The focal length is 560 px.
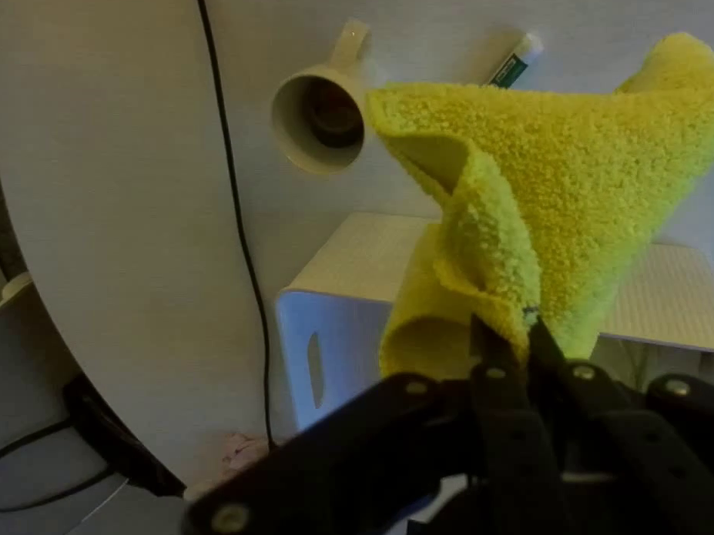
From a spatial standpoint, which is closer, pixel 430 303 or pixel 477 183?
pixel 477 183

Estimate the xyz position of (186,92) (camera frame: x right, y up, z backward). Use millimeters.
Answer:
(-175, 181, -603)

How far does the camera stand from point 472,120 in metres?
0.14

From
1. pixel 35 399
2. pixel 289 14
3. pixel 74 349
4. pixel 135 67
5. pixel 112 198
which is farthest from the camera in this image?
pixel 35 399

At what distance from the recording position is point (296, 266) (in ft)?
2.24

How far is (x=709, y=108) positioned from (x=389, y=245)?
0.39 m

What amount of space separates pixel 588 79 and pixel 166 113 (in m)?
0.43

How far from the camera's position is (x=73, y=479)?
1125 millimetres

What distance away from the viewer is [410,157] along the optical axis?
5.85 inches

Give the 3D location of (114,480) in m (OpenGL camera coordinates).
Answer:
(-0.483, -0.428, -1.176)

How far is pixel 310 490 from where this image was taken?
92mm

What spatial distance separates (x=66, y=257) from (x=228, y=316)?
0.801ft

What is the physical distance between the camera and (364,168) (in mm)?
577

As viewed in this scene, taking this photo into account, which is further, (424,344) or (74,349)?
(74,349)

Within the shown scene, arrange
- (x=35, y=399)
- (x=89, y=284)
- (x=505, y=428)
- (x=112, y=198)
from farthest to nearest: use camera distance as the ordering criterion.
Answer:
(x=35, y=399) > (x=89, y=284) > (x=112, y=198) > (x=505, y=428)

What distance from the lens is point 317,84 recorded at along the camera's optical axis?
0.48 meters

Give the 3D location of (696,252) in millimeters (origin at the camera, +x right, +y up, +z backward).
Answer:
(316, 14, -502)

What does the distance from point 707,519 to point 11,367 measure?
1145 mm

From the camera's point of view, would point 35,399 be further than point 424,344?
Yes

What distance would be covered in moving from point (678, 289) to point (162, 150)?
1.800 feet

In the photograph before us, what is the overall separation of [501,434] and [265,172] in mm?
557

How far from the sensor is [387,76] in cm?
51.7

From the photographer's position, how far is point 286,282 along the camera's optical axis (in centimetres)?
70.3
